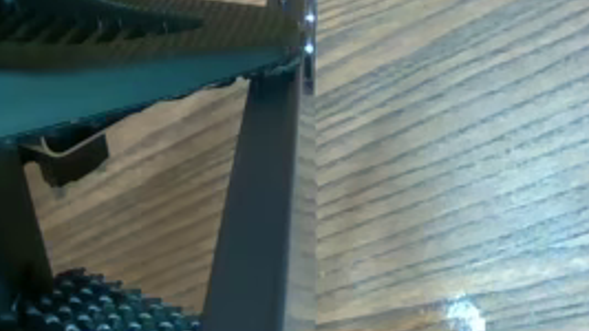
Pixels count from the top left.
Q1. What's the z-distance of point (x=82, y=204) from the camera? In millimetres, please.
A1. It's roughly 351mm from the lens.

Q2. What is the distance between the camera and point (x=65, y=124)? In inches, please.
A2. Roughly 4.2in from the viewpoint.

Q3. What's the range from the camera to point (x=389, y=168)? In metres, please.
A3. About 0.312m from the camera.

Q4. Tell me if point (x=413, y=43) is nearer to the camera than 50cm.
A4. yes

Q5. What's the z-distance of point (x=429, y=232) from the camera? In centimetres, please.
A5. Roughly 30.1cm.

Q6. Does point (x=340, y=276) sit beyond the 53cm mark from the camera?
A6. no

